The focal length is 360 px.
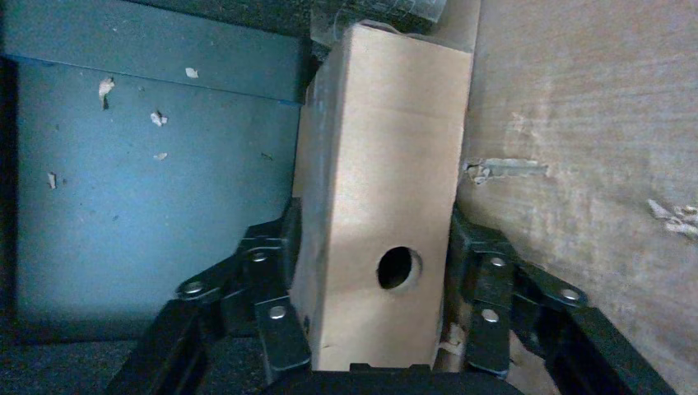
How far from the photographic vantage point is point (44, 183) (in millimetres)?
218

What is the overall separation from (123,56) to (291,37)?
0.101 metres

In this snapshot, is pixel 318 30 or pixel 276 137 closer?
pixel 318 30

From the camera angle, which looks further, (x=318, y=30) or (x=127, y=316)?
(x=127, y=316)

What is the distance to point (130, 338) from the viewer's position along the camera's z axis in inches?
10.01

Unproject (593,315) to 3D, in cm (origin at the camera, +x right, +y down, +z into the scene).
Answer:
(6.1, 2.9, 9.0)

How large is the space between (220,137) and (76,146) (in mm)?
84

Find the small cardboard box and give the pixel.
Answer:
(382, 182)

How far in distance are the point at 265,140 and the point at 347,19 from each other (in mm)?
103

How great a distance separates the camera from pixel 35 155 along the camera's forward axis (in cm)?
21.4

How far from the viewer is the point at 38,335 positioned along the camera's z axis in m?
0.235

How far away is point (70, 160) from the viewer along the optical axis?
0.721 feet

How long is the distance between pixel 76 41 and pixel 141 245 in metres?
0.128

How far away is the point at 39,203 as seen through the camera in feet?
0.720

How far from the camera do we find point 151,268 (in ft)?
0.813

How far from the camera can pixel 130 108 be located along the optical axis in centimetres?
22.3

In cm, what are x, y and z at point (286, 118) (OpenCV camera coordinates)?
(-4.6, -5.9, 25.3)
